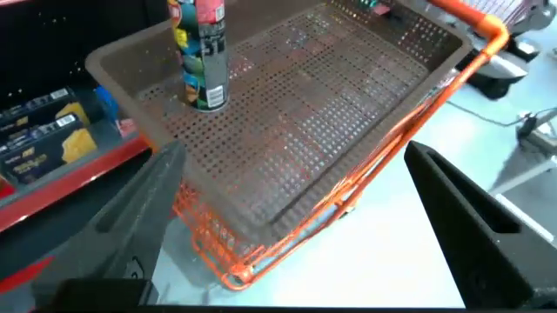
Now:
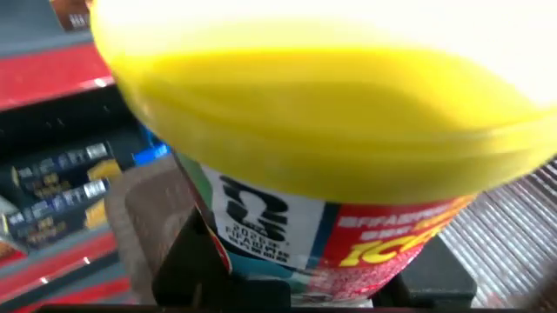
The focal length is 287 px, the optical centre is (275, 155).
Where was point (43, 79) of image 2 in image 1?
out of view
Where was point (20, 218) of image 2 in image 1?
[4, 148]
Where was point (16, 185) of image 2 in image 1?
out of view
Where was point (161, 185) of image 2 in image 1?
[125, 64]
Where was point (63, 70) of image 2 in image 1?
out of view
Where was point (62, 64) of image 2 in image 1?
out of view
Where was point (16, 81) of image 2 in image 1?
out of view
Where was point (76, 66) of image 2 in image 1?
out of view
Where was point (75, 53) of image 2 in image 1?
out of view
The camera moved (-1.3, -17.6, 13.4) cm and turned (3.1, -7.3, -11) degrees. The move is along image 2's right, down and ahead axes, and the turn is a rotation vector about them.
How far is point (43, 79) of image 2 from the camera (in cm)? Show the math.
In image 1: out of view, so can't triangulate
Estimated depth ≈ 29.0 cm
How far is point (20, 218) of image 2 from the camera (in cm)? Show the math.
In image 1: (4, 148)
Lens distortion: small
With the camera's turn undone = (4, 148) rotated by (-3.1, 7.3, 11) degrees = (71, 120)
Disparity in y = 120 - 218 = -98 px
Pixels from centre = 120 - 155 = -35 px
Depth = (focal length · move down - pixels from centre · move ahead) / disparity = (287 · (-17.6) - (-35) · 13.4) / (-98) = (-5051.2 - (-469)) / (-98) = -4582.2 / (-98) = 46.8 cm
